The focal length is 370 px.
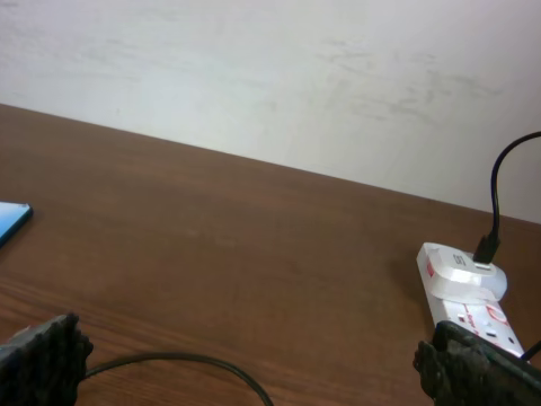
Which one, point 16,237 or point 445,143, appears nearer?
point 16,237

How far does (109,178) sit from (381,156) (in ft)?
1.370

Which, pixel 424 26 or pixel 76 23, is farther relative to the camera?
pixel 76 23

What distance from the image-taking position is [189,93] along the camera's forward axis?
1.964ft

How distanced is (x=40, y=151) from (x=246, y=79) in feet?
1.077

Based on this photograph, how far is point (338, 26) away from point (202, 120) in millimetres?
258

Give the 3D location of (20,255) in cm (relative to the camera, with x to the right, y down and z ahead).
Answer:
(-23.7, 5.0, 33.7)

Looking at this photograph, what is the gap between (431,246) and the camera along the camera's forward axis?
430 mm

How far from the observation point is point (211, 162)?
59.3cm

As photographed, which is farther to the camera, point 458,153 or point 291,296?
point 458,153

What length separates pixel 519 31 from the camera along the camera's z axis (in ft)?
1.622

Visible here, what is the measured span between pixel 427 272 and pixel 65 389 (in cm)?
35.8

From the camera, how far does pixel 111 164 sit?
0.528m

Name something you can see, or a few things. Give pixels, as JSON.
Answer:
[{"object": "cable", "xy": [183, 358]}]

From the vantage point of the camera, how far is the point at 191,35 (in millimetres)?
557

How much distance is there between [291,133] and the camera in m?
0.607

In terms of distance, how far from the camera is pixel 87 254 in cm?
35.5

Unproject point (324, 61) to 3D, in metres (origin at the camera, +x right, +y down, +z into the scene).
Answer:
(0.079, -0.211, 0.547)
